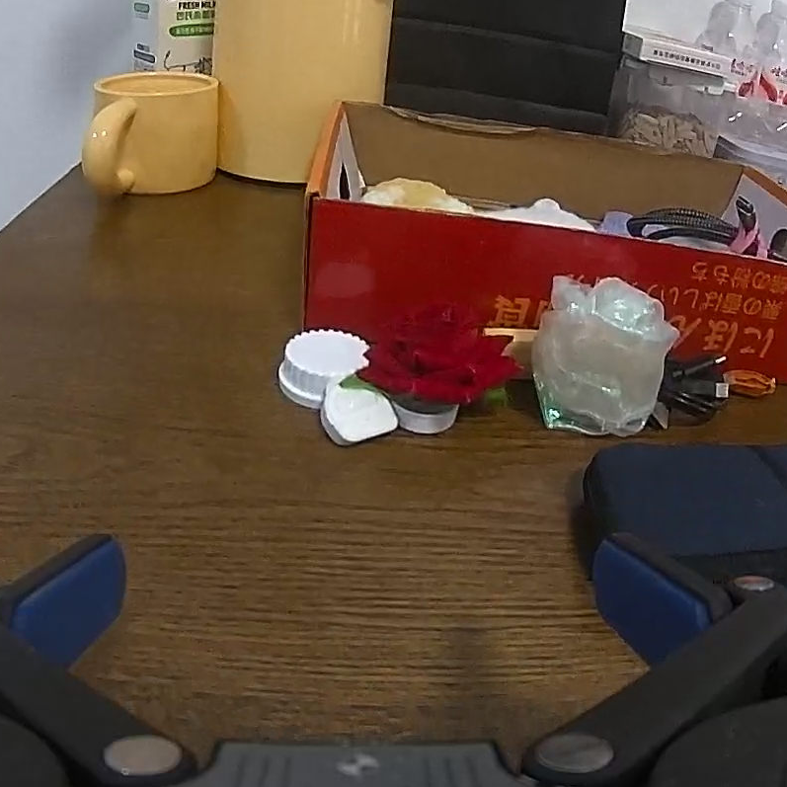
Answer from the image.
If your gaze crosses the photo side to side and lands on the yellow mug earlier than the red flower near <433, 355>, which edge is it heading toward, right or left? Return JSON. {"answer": "right"}
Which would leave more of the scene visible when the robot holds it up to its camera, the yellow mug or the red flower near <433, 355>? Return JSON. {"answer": "the red flower"}
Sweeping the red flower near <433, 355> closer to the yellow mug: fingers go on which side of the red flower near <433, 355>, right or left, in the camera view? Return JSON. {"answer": "right"}
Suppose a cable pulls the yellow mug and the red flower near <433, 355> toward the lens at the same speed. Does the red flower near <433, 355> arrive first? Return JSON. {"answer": "yes"}
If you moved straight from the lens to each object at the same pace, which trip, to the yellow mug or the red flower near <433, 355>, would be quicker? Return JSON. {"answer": "the red flower"}
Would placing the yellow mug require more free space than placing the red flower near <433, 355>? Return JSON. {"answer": "yes"}
